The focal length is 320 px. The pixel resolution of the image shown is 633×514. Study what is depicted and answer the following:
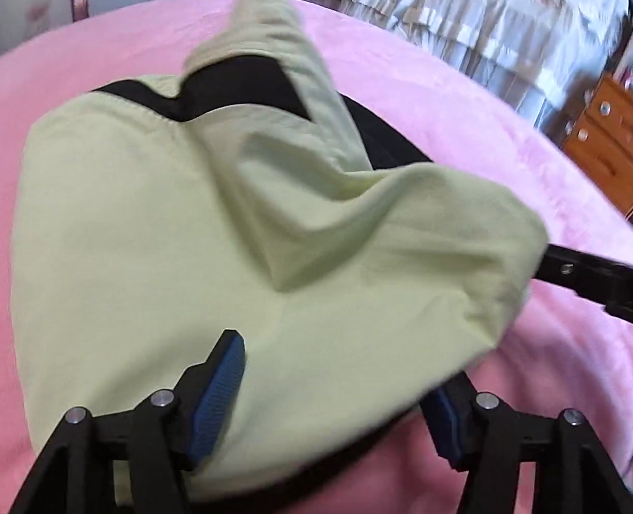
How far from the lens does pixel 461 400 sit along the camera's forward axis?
7.5cm

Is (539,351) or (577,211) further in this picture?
(577,211)

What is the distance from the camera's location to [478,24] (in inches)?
30.19

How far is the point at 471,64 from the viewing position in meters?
0.865

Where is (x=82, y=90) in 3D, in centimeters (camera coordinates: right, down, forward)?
(-30.7, -21.7, 28.8)

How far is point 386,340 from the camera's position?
4.29 inches

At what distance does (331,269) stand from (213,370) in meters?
0.071

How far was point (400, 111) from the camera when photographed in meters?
0.311

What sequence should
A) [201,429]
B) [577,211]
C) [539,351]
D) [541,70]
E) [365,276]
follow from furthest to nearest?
[541,70]
[577,211]
[539,351]
[365,276]
[201,429]

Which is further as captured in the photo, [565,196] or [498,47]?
[498,47]

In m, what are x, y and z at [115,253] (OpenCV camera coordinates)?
(-0.098, -0.002, 0.133)

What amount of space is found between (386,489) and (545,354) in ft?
0.461

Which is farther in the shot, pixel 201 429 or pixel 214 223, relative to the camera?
pixel 214 223

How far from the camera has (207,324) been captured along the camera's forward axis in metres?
0.127

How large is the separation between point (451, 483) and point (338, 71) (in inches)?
16.84

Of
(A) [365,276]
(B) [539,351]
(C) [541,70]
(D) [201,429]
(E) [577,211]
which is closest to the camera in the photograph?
(D) [201,429]

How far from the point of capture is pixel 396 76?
376 millimetres

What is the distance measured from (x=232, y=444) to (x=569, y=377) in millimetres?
220

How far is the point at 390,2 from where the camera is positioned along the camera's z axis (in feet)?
3.155

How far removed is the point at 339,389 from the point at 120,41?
2.292 ft

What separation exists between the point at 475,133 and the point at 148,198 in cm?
35.6

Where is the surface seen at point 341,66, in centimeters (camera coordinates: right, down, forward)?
(3.2, -25.5, 37.1)

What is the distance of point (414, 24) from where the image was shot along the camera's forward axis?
928mm
